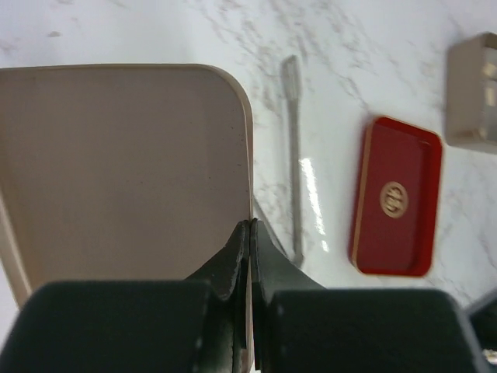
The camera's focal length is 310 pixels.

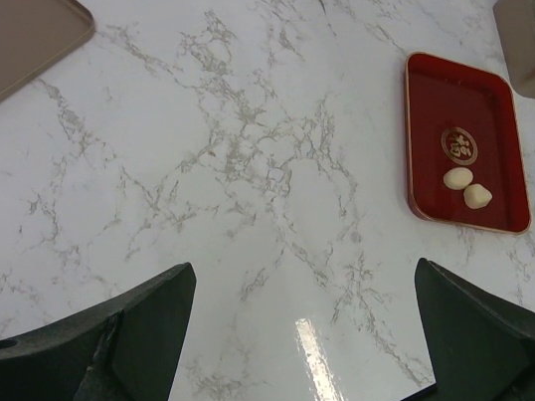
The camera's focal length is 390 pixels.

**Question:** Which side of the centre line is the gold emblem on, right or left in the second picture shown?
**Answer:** right

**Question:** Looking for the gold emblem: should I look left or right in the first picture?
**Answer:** right

